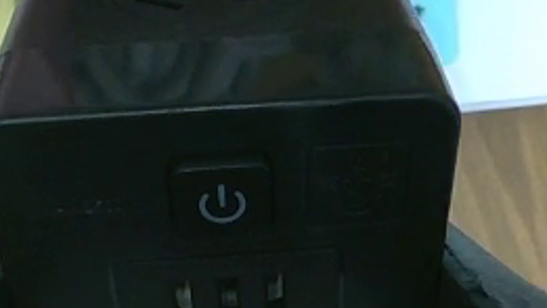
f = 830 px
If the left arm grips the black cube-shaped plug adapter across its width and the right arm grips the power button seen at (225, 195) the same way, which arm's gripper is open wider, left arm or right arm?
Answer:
Left arm
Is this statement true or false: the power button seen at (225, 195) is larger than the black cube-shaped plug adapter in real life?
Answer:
False
